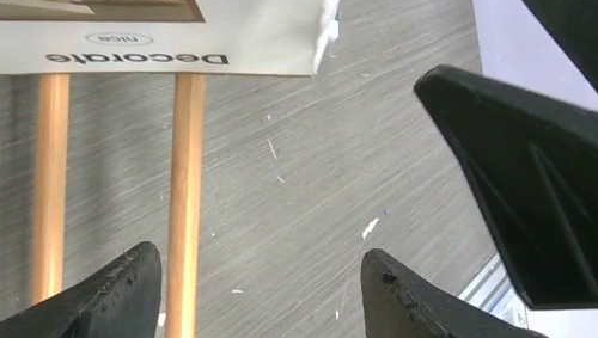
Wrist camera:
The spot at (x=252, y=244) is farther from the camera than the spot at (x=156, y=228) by 6.1 cm.
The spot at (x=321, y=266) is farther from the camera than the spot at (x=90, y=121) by 15.1 cm.
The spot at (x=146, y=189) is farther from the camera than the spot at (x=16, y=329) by 25.2 cm.
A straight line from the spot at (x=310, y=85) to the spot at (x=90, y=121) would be 19.8 cm long.
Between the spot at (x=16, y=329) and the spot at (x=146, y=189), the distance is 25.8 cm.
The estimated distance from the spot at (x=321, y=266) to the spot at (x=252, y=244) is 8.4 cm.
